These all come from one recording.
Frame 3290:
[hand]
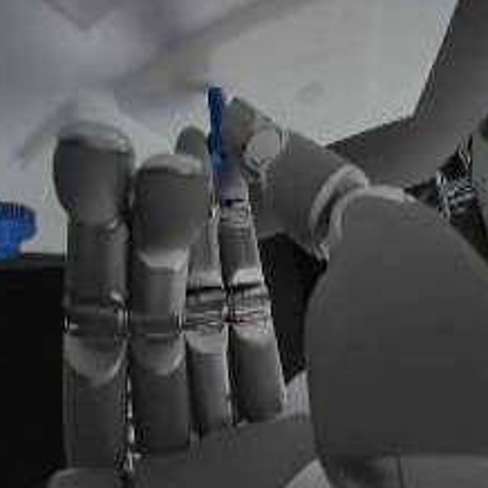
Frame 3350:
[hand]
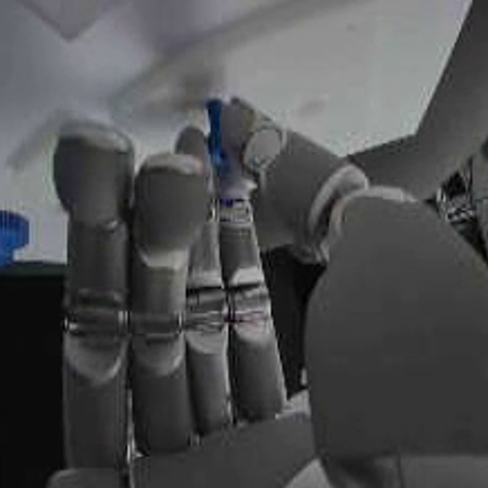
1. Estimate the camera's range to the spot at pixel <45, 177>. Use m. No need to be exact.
0.15m.
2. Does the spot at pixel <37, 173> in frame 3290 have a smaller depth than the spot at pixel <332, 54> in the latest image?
No.
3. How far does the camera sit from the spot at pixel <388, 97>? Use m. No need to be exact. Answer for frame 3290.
0.18m.
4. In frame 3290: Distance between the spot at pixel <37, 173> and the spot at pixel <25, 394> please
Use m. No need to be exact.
0.69m.
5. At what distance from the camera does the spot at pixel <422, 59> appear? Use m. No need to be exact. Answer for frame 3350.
0.13m.
